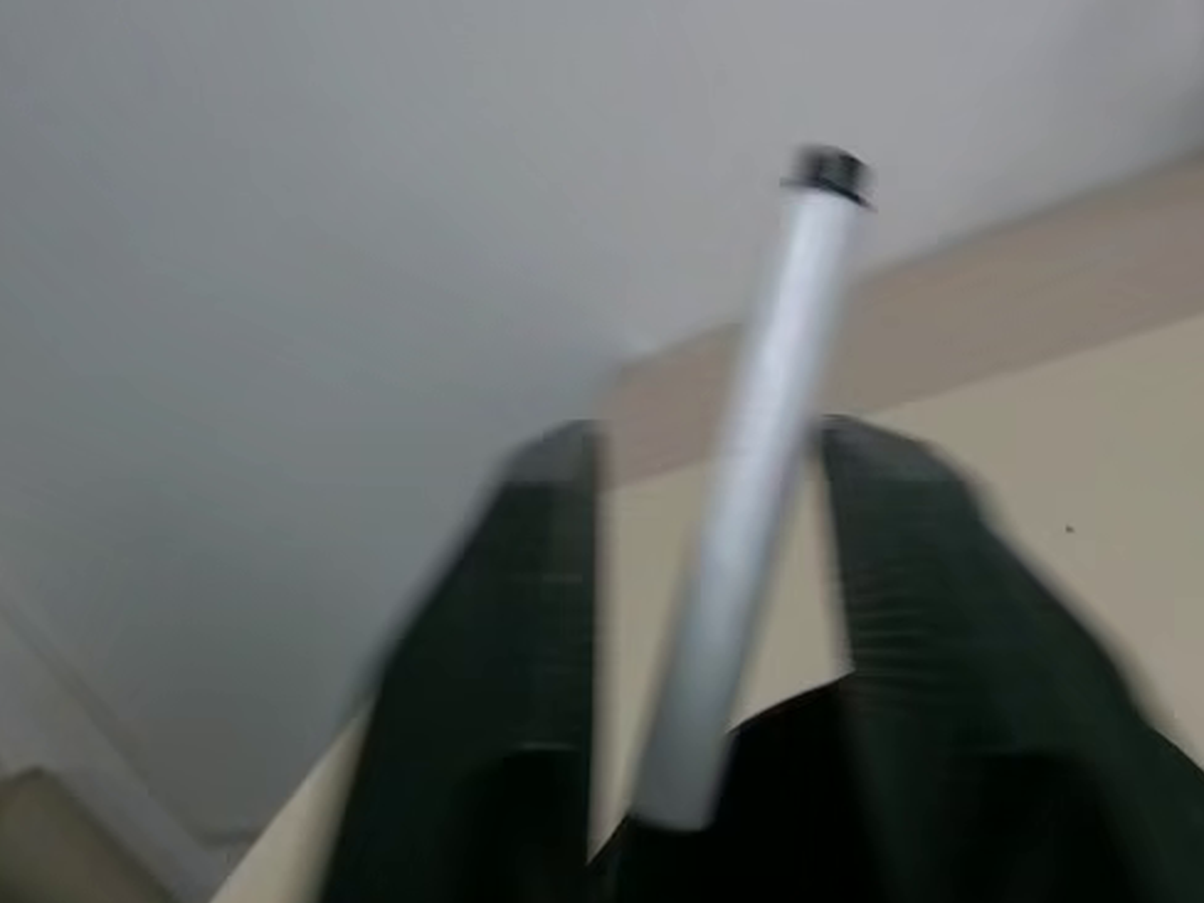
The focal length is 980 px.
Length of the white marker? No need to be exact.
3 inches.
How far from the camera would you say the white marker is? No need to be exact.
4 inches.
